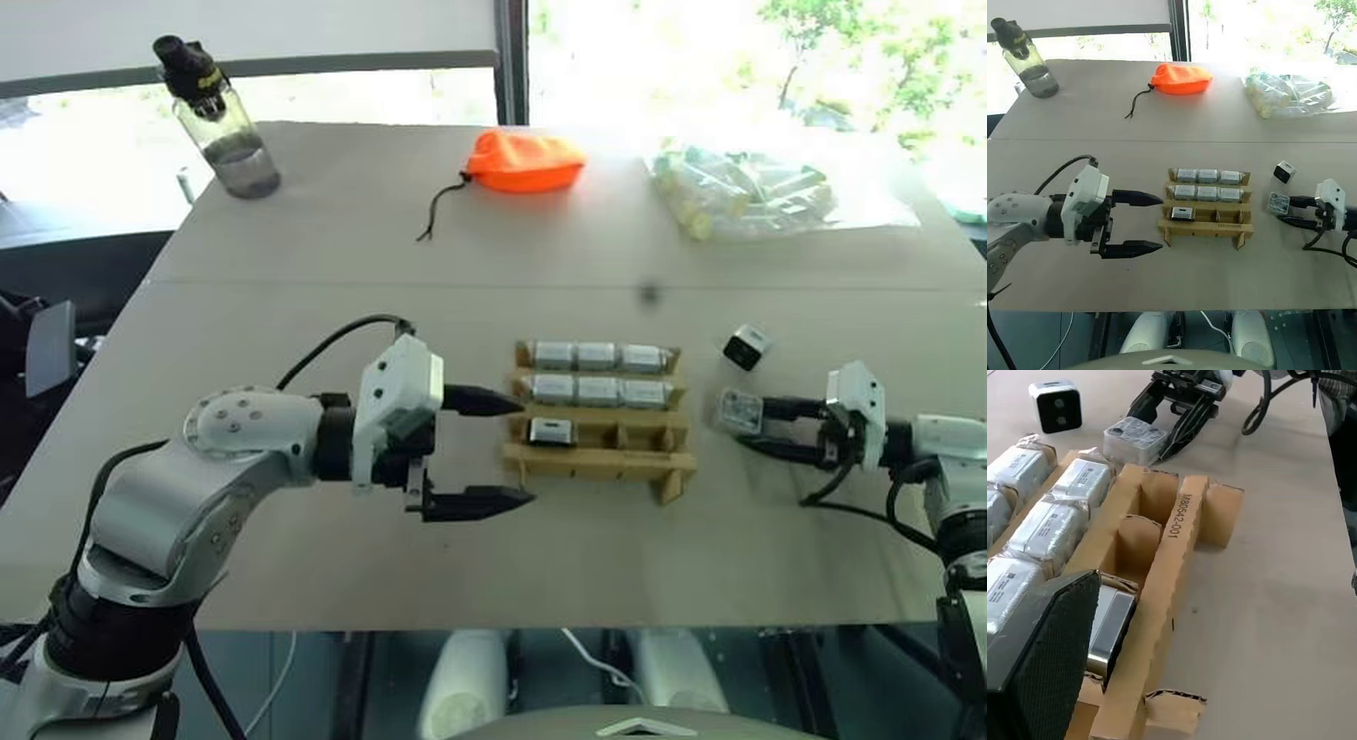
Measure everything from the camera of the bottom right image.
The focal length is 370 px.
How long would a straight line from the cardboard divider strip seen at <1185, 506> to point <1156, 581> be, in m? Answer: 0.064 metres
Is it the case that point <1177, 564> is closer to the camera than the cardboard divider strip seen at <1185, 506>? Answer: yes
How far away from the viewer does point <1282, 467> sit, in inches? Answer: 13.3 inches
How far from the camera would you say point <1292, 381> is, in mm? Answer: 378 millimetres
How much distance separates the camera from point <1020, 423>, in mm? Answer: 338 millimetres
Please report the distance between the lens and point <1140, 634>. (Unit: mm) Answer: 171 millimetres
